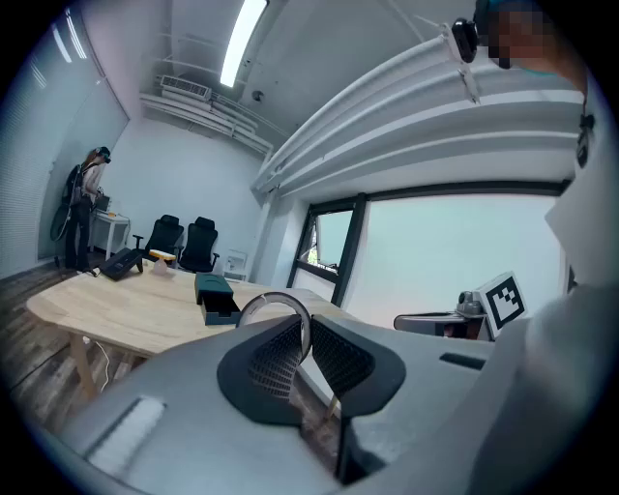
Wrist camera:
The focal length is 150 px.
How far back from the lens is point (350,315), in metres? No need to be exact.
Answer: Roughly 0.9 metres.
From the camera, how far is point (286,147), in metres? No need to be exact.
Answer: Roughly 1.3 metres.
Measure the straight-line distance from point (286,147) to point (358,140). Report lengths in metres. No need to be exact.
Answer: 0.7 metres
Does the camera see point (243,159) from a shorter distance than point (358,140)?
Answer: nope
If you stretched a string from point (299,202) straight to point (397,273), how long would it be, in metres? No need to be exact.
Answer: Close to 1.6 metres.
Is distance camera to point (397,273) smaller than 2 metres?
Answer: yep
